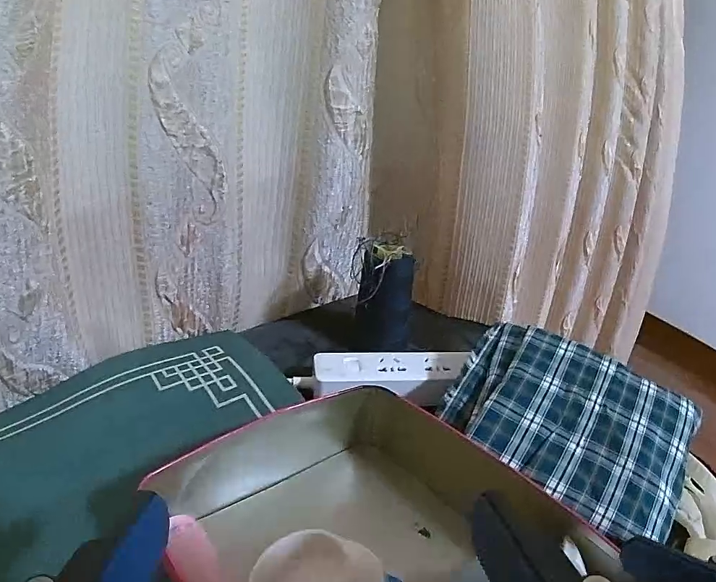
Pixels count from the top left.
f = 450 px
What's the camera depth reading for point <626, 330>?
1263 millimetres
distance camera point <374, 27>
399 millimetres
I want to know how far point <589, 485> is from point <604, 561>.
67 millimetres
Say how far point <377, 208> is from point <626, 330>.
1132 millimetres
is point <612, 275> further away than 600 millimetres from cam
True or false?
true
